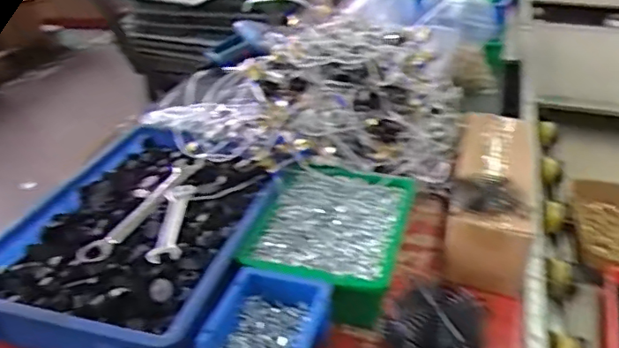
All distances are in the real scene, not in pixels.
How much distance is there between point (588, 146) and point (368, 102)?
49.5 cm

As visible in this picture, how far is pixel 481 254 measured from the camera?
697mm

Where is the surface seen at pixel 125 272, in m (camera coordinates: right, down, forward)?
(-0.205, 0.110, 0.644)

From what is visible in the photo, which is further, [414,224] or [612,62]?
[612,62]

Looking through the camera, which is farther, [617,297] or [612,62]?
[612,62]

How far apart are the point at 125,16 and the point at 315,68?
130.5 cm

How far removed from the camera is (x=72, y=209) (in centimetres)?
78.1

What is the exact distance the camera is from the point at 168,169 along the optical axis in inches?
33.31

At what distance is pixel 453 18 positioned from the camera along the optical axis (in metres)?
1.178

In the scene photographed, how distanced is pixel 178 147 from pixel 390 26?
1.331 feet

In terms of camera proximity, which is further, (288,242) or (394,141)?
(394,141)

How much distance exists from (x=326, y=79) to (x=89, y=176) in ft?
1.232

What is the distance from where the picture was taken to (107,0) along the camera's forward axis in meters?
2.029

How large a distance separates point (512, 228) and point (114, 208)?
1.674 ft

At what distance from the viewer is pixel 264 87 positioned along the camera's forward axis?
0.925 metres

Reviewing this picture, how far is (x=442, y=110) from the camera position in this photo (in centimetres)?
90.2

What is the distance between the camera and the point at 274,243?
70.3 cm

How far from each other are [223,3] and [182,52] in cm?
24.2

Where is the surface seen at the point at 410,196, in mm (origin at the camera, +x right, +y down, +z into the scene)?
(137, 31, 785)

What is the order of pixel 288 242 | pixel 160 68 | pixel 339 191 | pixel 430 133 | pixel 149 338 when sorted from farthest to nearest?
pixel 160 68 → pixel 430 133 → pixel 339 191 → pixel 288 242 → pixel 149 338

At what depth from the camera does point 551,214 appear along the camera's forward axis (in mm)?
859

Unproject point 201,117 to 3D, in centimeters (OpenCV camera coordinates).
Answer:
(-18.4, -9.5, 98.4)

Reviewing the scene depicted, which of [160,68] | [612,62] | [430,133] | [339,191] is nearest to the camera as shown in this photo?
[339,191]
